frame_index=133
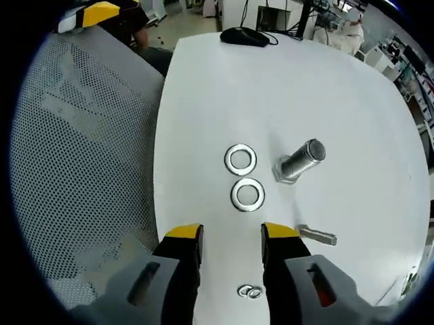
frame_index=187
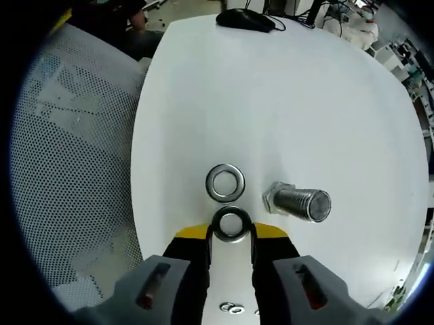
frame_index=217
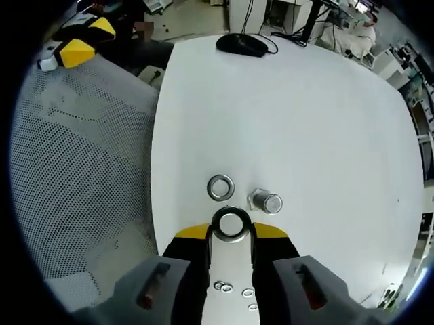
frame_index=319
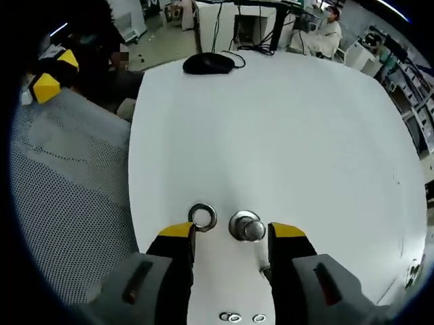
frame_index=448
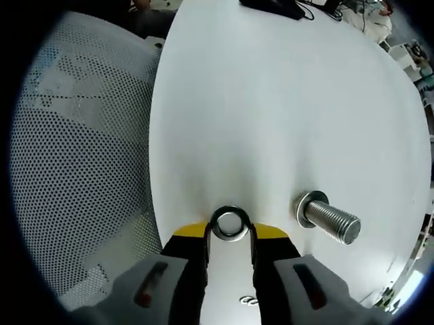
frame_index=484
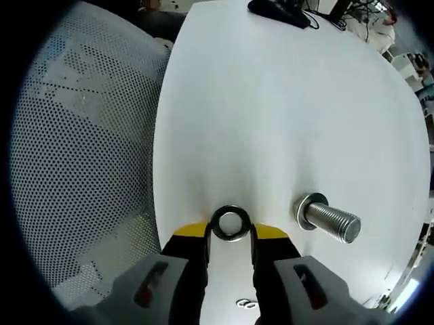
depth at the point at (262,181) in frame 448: 12.4 cm.
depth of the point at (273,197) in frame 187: 11.7 cm.
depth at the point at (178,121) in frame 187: 14.6 cm.
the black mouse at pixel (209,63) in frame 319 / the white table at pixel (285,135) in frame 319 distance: 20.9 cm.
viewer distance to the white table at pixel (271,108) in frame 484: 12.9 cm.
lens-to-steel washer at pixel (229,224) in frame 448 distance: 12.2 cm.
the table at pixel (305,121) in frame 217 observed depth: 20.7 cm.
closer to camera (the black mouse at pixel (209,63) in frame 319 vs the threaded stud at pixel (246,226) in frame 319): The threaded stud.
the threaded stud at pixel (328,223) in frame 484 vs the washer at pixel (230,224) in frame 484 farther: The washer.
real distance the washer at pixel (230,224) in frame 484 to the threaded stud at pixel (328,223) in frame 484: 8.4 cm.
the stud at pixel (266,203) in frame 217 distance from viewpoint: 12.0 cm.
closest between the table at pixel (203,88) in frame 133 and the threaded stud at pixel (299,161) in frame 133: The threaded stud.
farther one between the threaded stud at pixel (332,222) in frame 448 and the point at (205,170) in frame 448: The point at (205,170) in frame 448.
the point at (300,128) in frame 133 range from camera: 17.1 cm.
